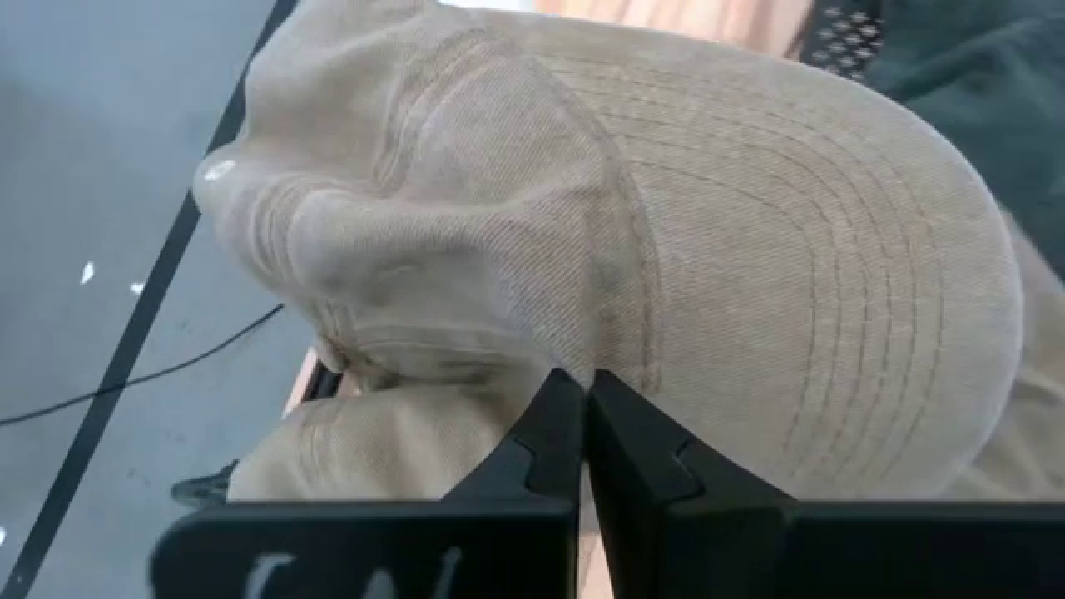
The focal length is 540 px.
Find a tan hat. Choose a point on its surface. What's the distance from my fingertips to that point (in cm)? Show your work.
Where the fingertips would meet: pixel (587, 399), depth ≈ 11.0 cm
Tan hat: pixel (530, 192), depth ≈ 10.7 cm
Ahead = object depth − fingertip depth = 10.7 − 11.0 = -0.3 cm
Right of the fingertips ≈ -1.2 cm
Down from the fingertips ≈ -4.2 cm
Total distance = √(ahead² + right² + down²) = √((-0.3)² + (-1.2)² + (-4.2)²) = 4.4 cm
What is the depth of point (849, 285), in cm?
12.7
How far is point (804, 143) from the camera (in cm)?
12.9
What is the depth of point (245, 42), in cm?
164.2
